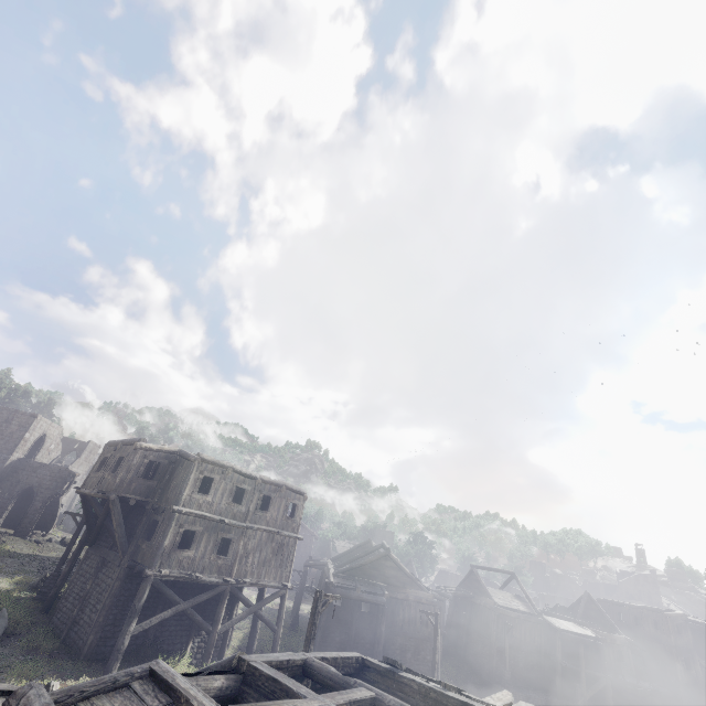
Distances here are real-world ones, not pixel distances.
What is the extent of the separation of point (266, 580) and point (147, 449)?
10.7m

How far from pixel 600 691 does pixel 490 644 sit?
11.2 meters

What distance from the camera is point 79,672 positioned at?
1480 cm

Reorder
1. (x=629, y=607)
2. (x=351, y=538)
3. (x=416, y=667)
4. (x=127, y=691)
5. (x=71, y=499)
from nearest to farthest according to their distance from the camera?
(x=127, y=691) < (x=416, y=667) < (x=629, y=607) < (x=71, y=499) < (x=351, y=538)

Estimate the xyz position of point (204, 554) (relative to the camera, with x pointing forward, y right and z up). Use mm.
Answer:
(19000, -7986, -10836)

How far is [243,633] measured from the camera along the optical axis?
1096 inches

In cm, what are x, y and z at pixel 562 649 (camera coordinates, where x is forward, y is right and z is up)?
(3453, 2045, -2897)

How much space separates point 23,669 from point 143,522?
249 inches

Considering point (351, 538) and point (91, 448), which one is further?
point (351, 538)

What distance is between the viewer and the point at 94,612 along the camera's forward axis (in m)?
17.2

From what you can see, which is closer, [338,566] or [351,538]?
[338,566]

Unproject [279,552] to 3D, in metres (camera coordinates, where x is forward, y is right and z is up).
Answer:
(22.75, -4.73, -12.83)

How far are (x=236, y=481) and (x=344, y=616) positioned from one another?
16.6 metres

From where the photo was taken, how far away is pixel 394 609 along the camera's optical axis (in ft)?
96.3

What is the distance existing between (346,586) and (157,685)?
81.9 ft

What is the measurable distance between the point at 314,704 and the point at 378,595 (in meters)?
26.4

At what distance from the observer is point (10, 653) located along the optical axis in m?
15.1

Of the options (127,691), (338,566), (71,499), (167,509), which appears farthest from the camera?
(71,499)

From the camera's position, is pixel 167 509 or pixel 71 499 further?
pixel 71 499

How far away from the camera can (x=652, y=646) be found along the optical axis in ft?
123

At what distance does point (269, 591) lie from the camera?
162 feet

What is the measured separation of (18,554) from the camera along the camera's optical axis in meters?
30.1

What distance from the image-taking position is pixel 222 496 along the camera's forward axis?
2048 centimetres
